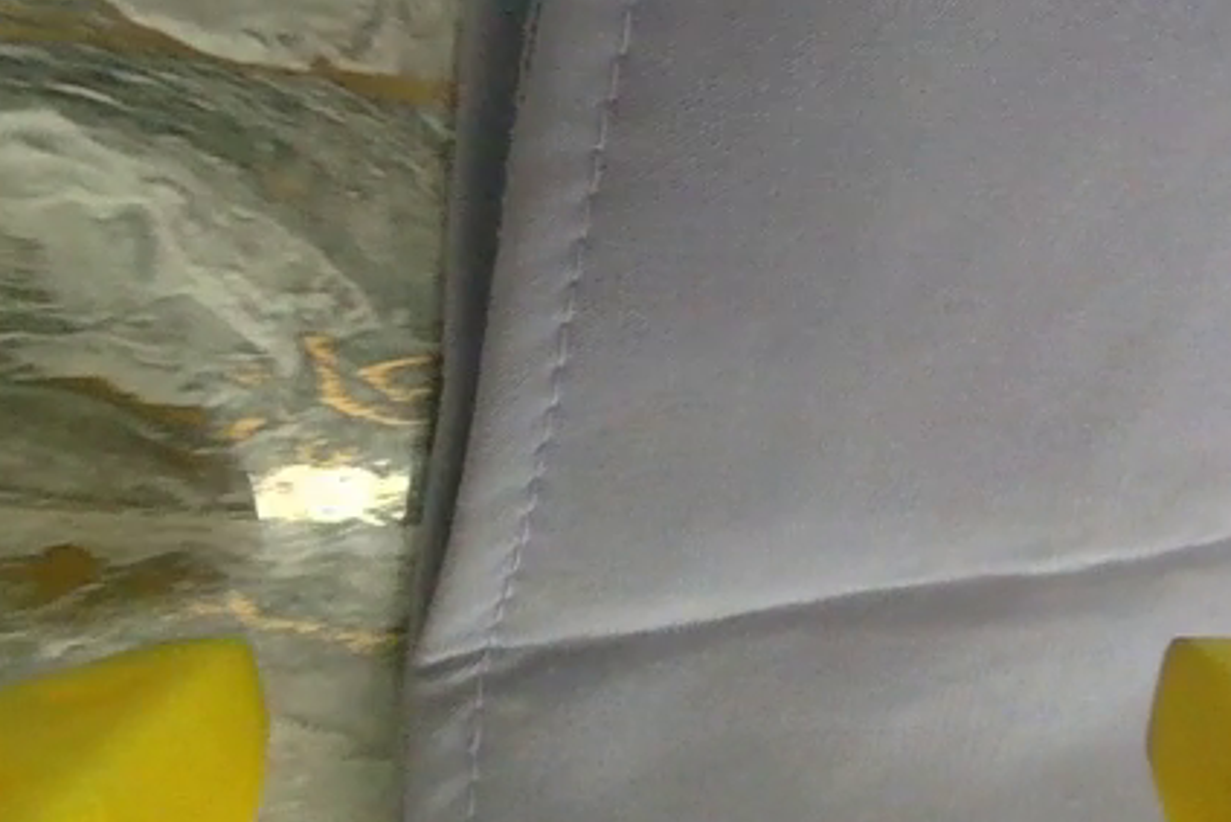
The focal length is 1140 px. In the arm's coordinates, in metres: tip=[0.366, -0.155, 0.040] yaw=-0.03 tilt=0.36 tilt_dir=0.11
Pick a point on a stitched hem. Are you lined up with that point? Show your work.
Stitched hem: pixel (576, 280)
Going straight down, the gripper lands at: (621, 537)
Offset right in the picture ≈ -0.003 m
Offset up in the picture ≈ 0.028 m
Picture right, in the arm's axes = (cos(yaw), sin(yaw)) = (cos(-0.03), sin(-0.03)) = (1.000, -0.030)
Picture up, in the arm's axes = (-sin(yaw), cos(yaw)) = (0.030, 1.000)
Move = offset right * picture right + offset up * picture up = -0.003 * (1.000, -0.030) + 0.028 * (0.030, 1.000) = (-0.002, 0.028) m
New position = tip + move = (0.366, -0.155) + (-0.002, 0.028) = (0.364, -0.127) m
Length of the move = sqrt((-0.002)^2 + 0.028^2) = 0.028 m
Lined up (within 0.02 m)? 0.028 >= 0.02, so no
